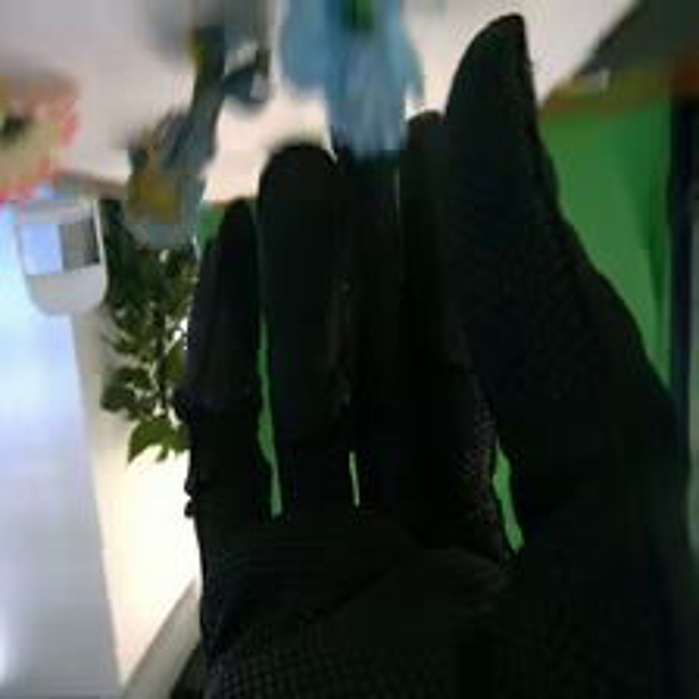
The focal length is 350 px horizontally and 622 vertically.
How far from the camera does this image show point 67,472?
7.310 feet

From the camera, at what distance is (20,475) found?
221.7 cm

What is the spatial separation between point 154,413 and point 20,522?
890 millimetres

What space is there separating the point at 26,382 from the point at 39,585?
2.521ft

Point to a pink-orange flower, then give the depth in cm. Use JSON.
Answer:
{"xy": [29, 129], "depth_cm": 13.0}

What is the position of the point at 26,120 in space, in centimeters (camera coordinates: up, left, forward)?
(4.8, 12.3, 13.2)

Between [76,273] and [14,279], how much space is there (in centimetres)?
52.3

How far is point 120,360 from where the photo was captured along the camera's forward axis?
232.6 cm

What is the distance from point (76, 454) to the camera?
2.22 meters

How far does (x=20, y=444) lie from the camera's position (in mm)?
2196

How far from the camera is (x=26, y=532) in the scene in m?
2.26

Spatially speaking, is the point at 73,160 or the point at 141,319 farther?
the point at 141,319

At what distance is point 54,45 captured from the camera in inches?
4.49

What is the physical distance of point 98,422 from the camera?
226.8cm

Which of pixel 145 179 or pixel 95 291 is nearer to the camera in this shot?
pixel 145 179

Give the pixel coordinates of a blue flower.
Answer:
(347, 54)

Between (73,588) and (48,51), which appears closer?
(48,51)

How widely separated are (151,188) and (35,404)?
107.93 inches

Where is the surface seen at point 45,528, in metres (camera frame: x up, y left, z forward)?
(-0.661, 1.986, 2.257)
